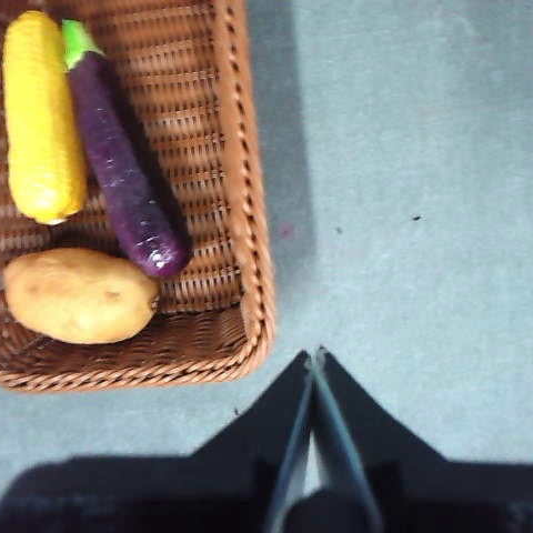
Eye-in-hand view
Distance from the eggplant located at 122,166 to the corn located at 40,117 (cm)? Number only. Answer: 5.6
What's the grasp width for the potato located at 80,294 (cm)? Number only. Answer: 6.0
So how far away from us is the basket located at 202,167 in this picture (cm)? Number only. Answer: 34.3
